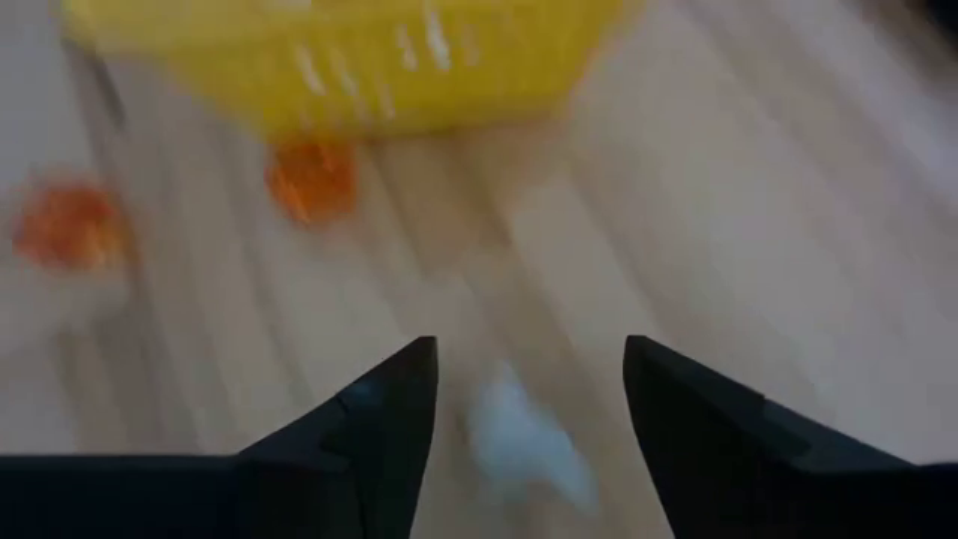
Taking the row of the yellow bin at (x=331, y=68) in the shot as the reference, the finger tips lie below it.
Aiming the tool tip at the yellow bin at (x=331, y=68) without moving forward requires 4 centimeters to the left and 6 centimeters up.
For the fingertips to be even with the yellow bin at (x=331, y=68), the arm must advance 2 centimeters.
